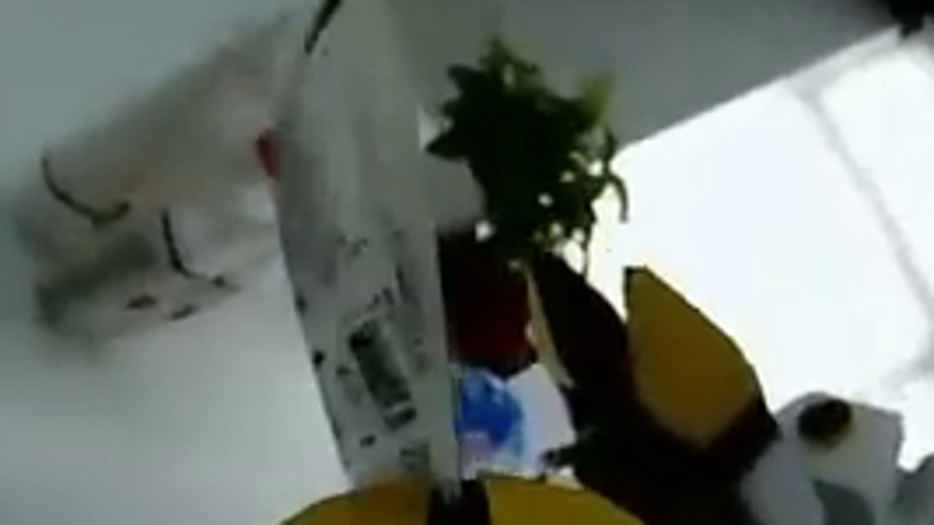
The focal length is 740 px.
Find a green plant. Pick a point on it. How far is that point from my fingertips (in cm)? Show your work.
Where the fingertips would meet: pixel (420, 448), depth ≈ 12.4 cm
Green plant: pixel (540, 148), depth ≈ 110.3 cm
Forward = object depth − fingertip depth = 110.3 − 12.4 = 97.9 cm
Right of the fingertips ≈ 16.0 cm
Down from the fingertips ≈ -7.1 cm
Total distance = √(forward² + right² + down²) = √(97.9² + 16.0² + (-7.1)²) = 99.5 cm
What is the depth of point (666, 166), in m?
2.515
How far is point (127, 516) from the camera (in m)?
0.286
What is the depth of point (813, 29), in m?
2.547
